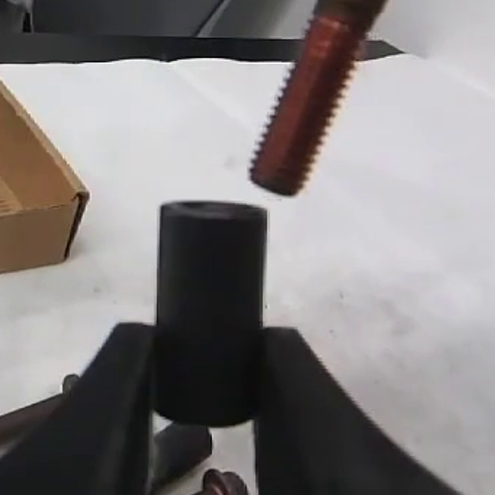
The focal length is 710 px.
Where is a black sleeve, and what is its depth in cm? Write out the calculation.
Pixel: (214, 295)
Edges: (204, 425), (214, 202)
Size in the image = √((214 - 204)² + (425 - 202)²) = 223 px
Real size ≈ 3.5 cm
Distance = focal length · real size / size in the image = 710 · 3.5 / 223 = 11.1 cm
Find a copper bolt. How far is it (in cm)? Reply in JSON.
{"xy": [322, 64], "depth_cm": 9.9}
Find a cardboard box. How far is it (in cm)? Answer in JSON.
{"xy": [16, 151], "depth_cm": 38.2}
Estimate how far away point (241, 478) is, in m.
0.271
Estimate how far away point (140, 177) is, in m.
0.444
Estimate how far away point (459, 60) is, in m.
0.838
